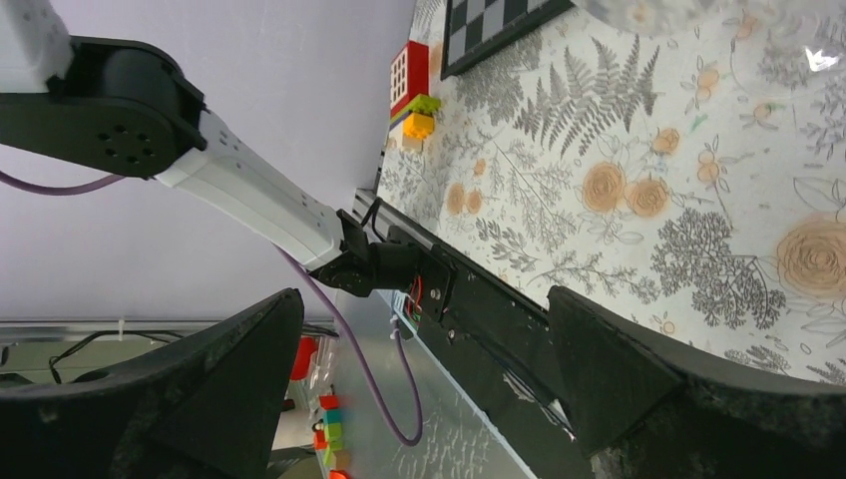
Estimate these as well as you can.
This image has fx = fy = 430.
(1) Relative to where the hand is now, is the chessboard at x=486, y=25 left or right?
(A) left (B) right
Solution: B
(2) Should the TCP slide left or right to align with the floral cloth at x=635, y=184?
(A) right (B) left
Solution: A
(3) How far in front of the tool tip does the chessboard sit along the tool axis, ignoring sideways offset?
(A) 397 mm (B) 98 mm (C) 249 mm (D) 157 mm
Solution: A
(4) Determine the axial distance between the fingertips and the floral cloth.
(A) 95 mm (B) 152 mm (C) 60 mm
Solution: B
